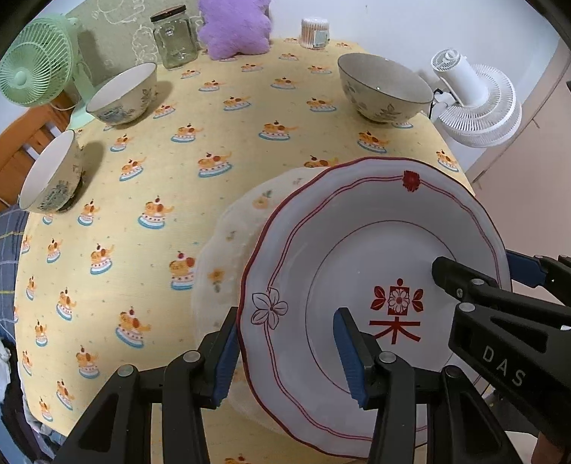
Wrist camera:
Prompt: So how far is the spot at (269, 344) from the spot at (391, 118) (centimeters)? A rough figure will do. Tell me briefly.
Response: From the spot at (269, 344) to the spot at (391, 118) it is 26 cm.

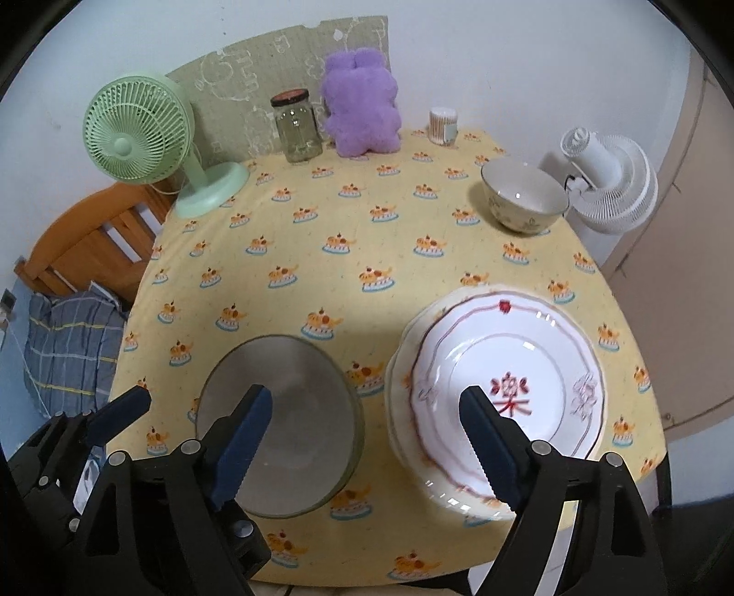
Prompt: So how far is the spot at (368, 543) from the spot at (212, 186) (centimeters)? A rough figure will do. Tell me briefly.
Response: From the spot at (368, 543) to the spot at (212, 186) it is 60 cm.

